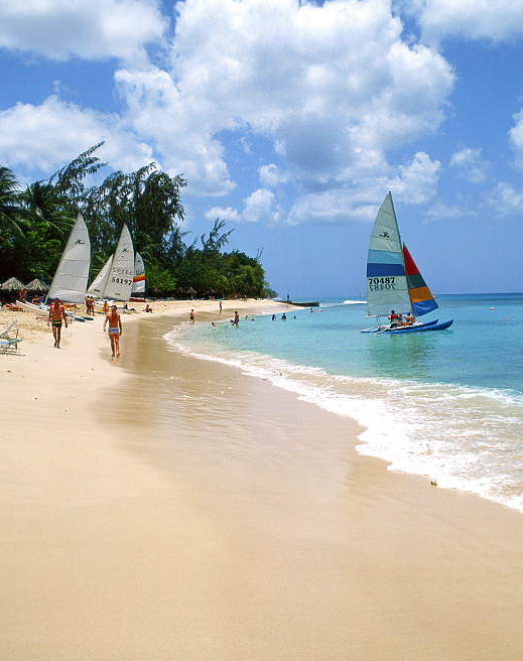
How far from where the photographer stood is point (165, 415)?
988 centimetres

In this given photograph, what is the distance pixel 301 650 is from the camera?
3085mm

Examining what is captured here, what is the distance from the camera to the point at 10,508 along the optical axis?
15.4 feet

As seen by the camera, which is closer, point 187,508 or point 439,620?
point 439,620

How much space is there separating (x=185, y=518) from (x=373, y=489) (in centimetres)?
218

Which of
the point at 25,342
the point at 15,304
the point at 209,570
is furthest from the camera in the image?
the point at 15,304

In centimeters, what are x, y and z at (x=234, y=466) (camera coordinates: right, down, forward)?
(-31, 154, 686)

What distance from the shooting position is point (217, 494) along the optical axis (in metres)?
5.69

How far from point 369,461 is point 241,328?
33923mm

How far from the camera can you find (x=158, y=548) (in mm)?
4226

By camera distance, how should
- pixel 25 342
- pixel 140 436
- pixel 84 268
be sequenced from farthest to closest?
pixel 84 268 > pixel 25 342 > pixel 140 436

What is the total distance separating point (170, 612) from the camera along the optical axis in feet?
11.0

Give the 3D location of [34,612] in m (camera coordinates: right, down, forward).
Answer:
(-1.20, 1.48, 3.22)

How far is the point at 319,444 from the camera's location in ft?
27.1

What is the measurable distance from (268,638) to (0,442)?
4508 mm

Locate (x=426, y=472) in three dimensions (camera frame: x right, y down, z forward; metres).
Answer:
(1.92, 1.64, 6.94)

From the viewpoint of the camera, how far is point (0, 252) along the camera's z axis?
4161cm

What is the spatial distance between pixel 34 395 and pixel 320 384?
718cm

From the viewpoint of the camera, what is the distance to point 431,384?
15078 mm

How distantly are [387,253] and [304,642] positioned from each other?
28906 millimetres

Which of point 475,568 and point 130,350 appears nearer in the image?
point 475,568

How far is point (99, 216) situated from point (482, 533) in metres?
65.6

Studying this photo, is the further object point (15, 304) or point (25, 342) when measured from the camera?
point (15, 304)
